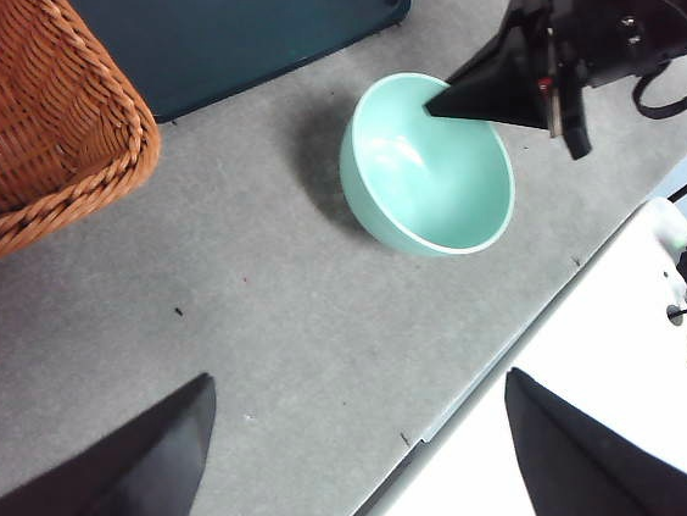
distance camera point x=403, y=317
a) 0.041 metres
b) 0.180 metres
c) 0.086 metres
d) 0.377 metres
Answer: d
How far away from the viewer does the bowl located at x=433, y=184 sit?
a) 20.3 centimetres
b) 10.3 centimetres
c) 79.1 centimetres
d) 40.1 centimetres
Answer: d
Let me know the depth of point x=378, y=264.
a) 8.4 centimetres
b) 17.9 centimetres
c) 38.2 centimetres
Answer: c
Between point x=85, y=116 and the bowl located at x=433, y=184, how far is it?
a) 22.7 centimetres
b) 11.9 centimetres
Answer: a
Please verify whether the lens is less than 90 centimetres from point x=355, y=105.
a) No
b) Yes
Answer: b
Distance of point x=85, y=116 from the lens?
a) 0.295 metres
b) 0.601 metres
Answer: a
